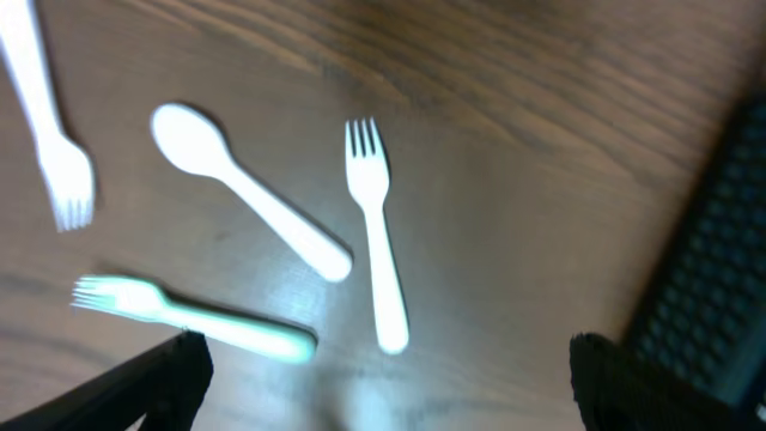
Comparing distances from the fingertips to the spoon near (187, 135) and to the fork near (368, 177), the shorter one belongs to the fork.
